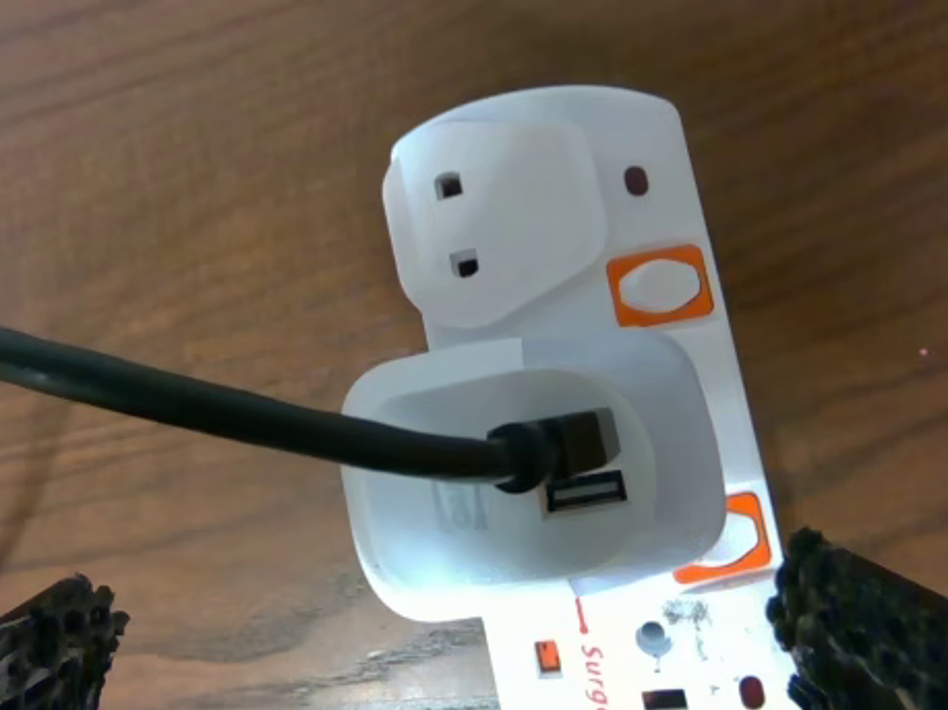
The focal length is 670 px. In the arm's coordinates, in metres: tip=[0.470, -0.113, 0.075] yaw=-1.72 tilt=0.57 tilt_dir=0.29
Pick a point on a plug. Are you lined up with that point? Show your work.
Plug: at (493, 193)
Going straight down, the gripper lands at: (451, 578)
Gap right in the image ≈ 0.003 m
Gap up in the image ≈ 0.078 m
Image right, in the arm's axes = (cos(yaw), sin(yaw)) = (cos(-1.72), sin(-1.72)) = (-0.149, -0.989)
Image up, in the arm's axes = (-sin(yaw), cos(yaw)) = (0.989, -0.149)
Move = gap right × image right + gap up × image up = 0.003 × (-0.149, -0.989) + 0.078 × (0.989, -0.149) = (0.077, -0.015) m
New position = tip + move = (0.470, -0.113) + (0.077, -0.015) = (0.547, -0.128) m
Distance to move = √(0.077² + (-0.015)²) = 0.078 m
Lined up (within 0.02 m)? 0.078 ≥ 0.02, so no
